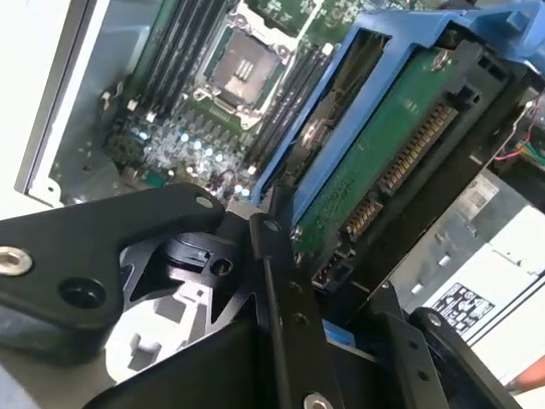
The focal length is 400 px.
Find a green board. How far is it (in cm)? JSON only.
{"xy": [412, 94], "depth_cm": 10.8}
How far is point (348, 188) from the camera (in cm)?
12.0
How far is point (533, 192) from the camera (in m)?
0.384
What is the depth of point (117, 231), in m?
0.083
